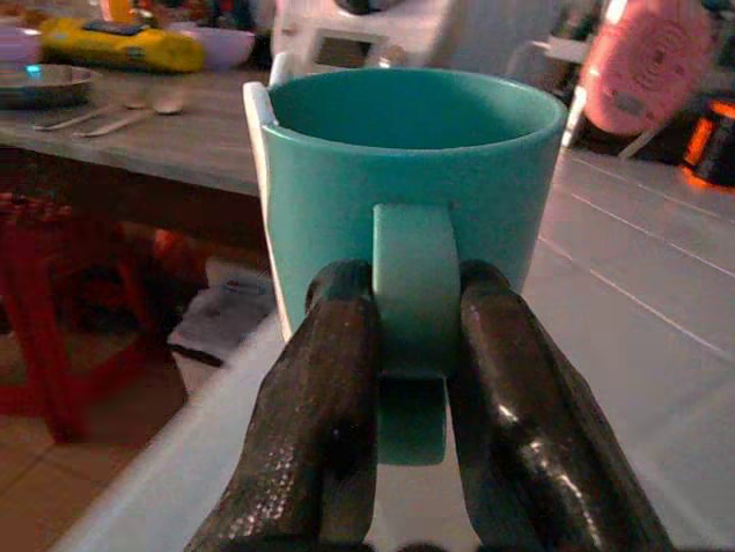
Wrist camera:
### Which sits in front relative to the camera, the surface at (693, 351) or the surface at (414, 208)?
The surface at (414, 208), it seems.

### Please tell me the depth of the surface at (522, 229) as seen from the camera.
It's roughly 11.3 cm from the lens.

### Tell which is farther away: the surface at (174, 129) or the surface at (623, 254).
The surface at (174, 129), by depth.

